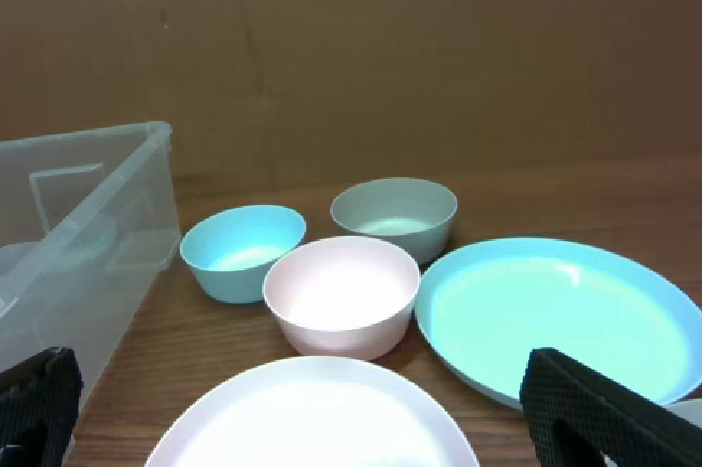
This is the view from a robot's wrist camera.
**which way do i move the gripper sideways to line up with the pale plate near (518,294)?**
Right.

**Someone wants to drag the pale plate near (518,294) to the light blue bowl near (242,238). Do they drag it right or left in the picture?**
Left.

